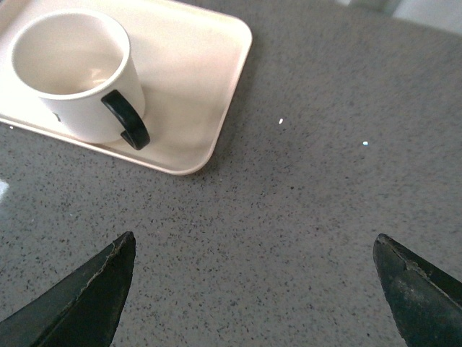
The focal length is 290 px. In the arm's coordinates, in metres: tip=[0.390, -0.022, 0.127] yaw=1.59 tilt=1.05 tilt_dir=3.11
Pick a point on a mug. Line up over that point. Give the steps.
Mug: at (71, 56)
Spot straight below the gripper: (221, 300)
Gap right in the image ≈ -0.151 m
Gap up in the image ≈ 0.197 m
Image right, in the arm's axes = (cos(yaw), sin(yaw)) = (cos(1.59), sin(1.59)) = (-0.019, 1.000)
Image up, in the arm's axes = (-sin(yaw), cos(yaw)) = (-1.000, -0.019)
Move = gap right · image right + gap up · image up = -0.151 · (-0.019, 1.000) + 0.197 · (-1.000, -0.019) = (-0.194, -0.155) m
Target = tip + move = (0.390, -0.022) + (-0.194, -0.155) = (0.196, -0.177) m
Length of the move = √((-0.194)² + (-0.155)²) = 0.248 m
Lined up before moving (within 0.02 m)? 0.248 ≥ 0.02, so no
